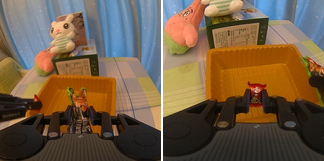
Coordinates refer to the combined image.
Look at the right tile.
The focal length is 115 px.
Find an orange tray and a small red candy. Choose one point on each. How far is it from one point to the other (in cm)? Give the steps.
Orange tray: at (216, 74), depth ~ 29.2 cm
Small red candy: at (256, 94), depth ~ 14.3 cm
Gap in the image plane ~ 10.7 cm
Depth gap = 29.2 - 14.3 = 14.9 cm
Distance = sqrt(gap in the image plane**2 + depth gap**2) = sqrt(10.7**2 + 14.9**2) = 18.3 cm
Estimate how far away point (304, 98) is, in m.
0.29
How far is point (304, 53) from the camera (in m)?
0.45
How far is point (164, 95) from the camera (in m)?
0.25
